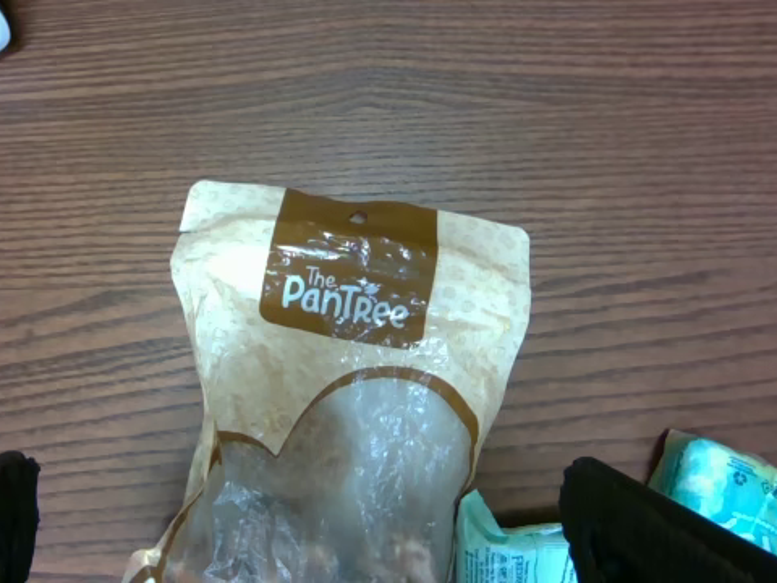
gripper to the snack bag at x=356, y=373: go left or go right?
Right
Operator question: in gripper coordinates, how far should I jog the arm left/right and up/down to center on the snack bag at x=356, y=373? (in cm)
Right 1.8cm, down 4.9cm
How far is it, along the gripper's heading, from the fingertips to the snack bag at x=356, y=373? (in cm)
11.0cm
